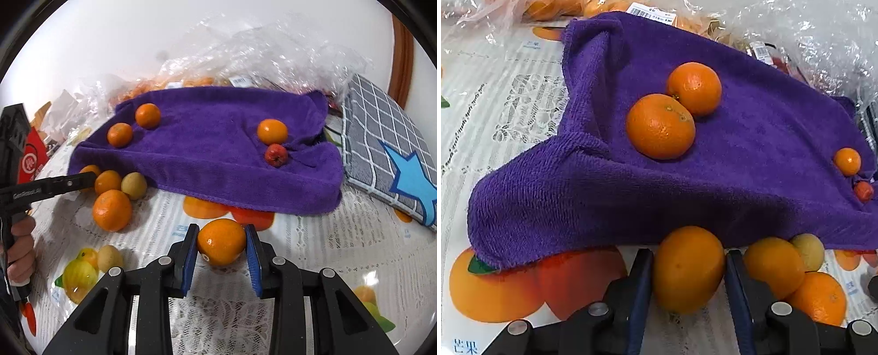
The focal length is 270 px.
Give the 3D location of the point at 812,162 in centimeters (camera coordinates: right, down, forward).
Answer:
(14.9, -1.6, 23.7)

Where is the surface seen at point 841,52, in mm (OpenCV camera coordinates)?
(269, -197, 314)

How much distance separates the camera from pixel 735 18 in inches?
12.68

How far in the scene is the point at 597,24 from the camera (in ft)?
0.597

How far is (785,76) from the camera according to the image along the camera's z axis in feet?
0.956

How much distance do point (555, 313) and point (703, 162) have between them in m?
0.129

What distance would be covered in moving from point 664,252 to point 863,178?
0.271m

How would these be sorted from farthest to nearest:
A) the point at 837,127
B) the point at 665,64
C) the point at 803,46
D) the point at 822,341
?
the point at 803,46 → the point at 837,127 → the point at 665,64 → the point at 822,341

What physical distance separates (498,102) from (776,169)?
215mm

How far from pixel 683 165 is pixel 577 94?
0.078m

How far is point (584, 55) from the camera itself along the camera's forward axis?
17.3 cm

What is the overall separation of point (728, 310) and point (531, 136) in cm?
14.7

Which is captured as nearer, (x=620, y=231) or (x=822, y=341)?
(x=822, y=341)

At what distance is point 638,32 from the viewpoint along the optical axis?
0.238 meters

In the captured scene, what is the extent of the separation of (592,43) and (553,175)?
12.5 centimetres

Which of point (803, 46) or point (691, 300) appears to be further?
point (803, 46)

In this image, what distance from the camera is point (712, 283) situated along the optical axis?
103mm

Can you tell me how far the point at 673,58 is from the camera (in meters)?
0.256

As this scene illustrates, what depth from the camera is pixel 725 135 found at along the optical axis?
0.210 m

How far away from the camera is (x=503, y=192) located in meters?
0.095

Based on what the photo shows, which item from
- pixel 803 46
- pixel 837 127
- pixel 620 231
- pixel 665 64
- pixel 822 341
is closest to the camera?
pixel 822 341

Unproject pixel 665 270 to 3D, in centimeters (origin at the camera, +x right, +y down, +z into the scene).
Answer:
(0.2, 3.7, 10.3)

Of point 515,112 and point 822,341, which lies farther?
point 515,112
